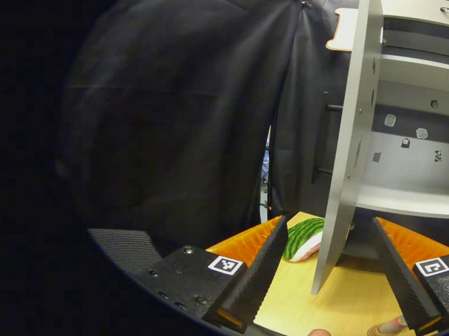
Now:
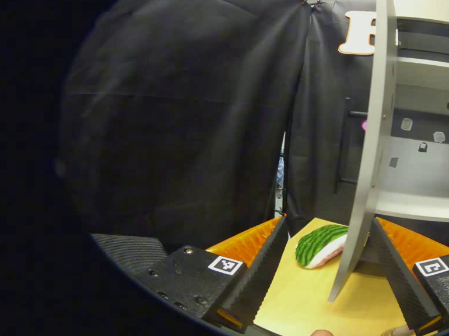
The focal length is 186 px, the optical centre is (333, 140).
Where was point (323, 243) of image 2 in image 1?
[306, 236]
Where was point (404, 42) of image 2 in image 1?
[389, 40]
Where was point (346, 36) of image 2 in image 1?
[334, 33]
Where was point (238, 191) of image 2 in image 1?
[224, 184]
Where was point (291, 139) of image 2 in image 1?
[276, 133]
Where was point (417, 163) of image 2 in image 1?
[399, 158]
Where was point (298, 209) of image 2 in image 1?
[282, 202]
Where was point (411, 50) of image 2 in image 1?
[398, 48]
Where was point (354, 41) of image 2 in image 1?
[342, 38]
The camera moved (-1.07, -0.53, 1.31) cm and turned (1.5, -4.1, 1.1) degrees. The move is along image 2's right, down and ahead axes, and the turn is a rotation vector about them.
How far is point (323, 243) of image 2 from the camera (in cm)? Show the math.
Same point in image 1: (306, 236)
Lens distortion: too large to triangulate
Depth by eye ~ 55.0 cm
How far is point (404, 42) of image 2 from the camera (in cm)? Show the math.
Same point in image 1: (389, 40)
Lens distortion: too large to triangulate
Depth by eye ~ 57.7 cm
